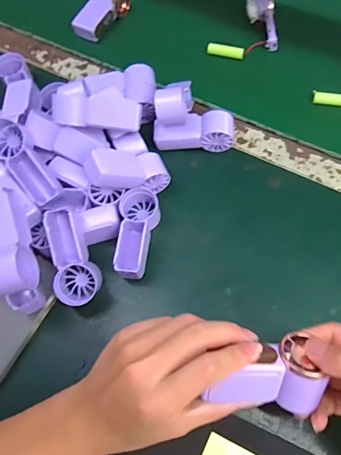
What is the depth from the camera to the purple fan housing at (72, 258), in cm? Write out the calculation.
Edge pixels: (66, 209), (81, 306)
Physical size parallel to the image plane ≈ 9.7 cm
Size in pixels = sqrt((81 - 66)^2 + (306 - 209)^2) = 98 px
Focal length ≈ 400 px
Distance from the camera = focal length * physical size / size in pixels = 400 * 9.7 / 98 = 39.6 cm
